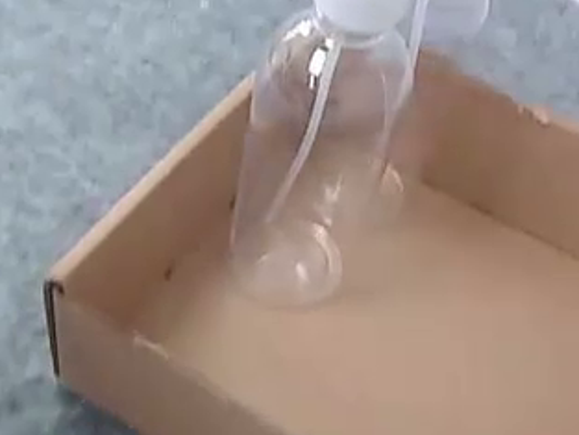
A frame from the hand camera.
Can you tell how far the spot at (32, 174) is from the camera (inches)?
11.6 inches.
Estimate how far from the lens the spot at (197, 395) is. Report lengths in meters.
0.214 meters.
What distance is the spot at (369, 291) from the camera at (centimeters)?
29.1 centimeters.
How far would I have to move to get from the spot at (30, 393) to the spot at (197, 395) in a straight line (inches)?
2.4 inches.
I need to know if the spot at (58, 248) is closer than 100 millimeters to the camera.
No.
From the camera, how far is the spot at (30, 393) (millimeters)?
243 millimeters.
